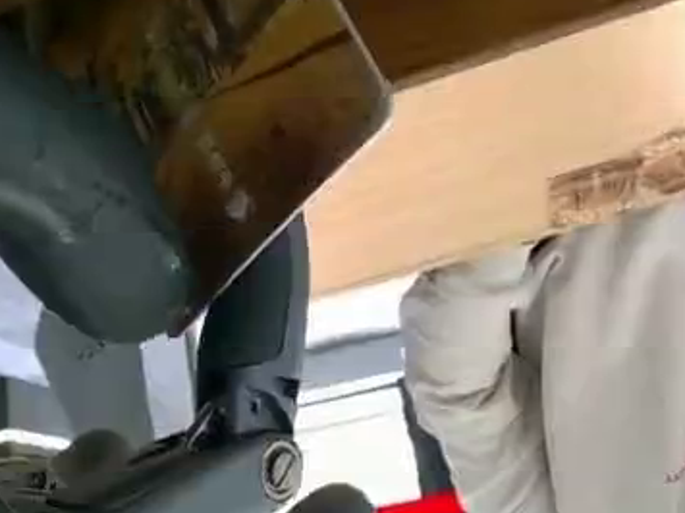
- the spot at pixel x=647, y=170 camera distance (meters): 0.549
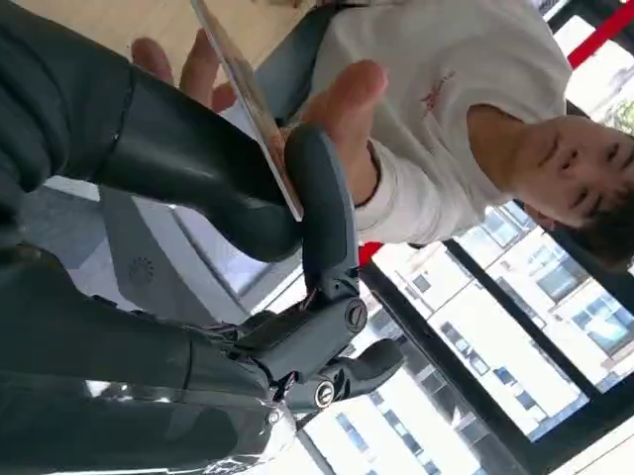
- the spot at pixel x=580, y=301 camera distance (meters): 2.957
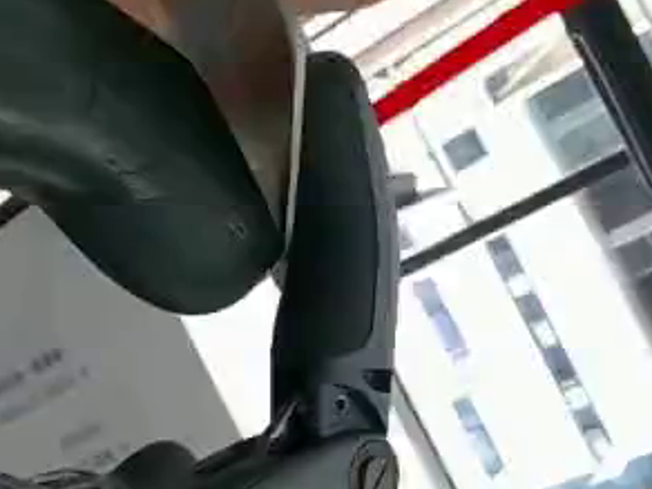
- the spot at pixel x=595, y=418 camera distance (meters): 3.851
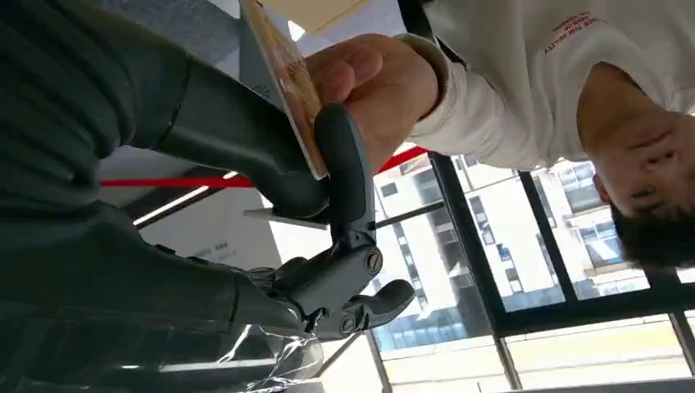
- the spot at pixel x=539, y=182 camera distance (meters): 3.072
